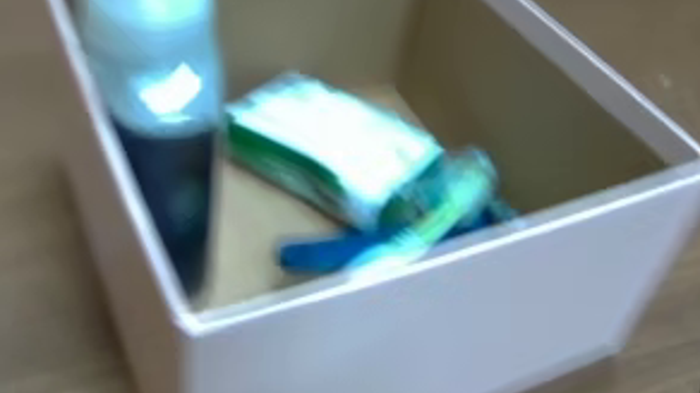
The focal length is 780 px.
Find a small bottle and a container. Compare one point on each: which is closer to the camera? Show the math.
Small bottle: at (152, 13), depth ≈ 24.0 cm
Container: at (296, 372), depth ≈ 21.0 cm
Compare the depths: 21.0 < 24.0
Closer: container
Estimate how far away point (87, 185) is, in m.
0.29
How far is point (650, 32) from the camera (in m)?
0.52
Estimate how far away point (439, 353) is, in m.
0.24
